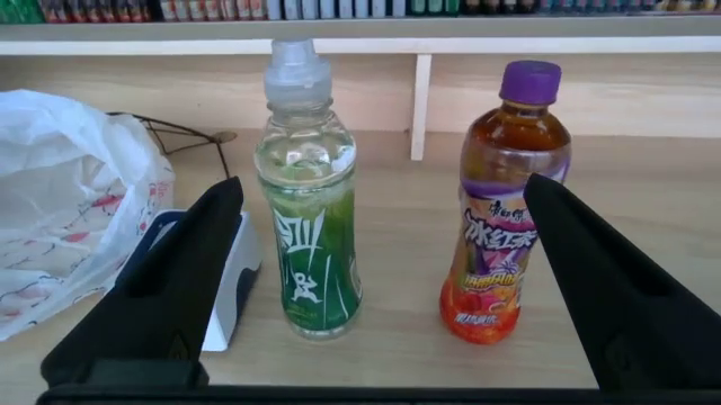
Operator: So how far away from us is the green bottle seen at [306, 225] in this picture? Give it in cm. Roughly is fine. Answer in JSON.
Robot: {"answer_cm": 24}
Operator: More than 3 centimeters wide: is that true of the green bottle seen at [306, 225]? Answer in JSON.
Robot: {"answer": true}
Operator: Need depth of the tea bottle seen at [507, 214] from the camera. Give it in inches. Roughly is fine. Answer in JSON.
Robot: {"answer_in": 9}
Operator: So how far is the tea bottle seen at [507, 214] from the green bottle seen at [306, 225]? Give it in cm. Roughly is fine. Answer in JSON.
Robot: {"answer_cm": 12}
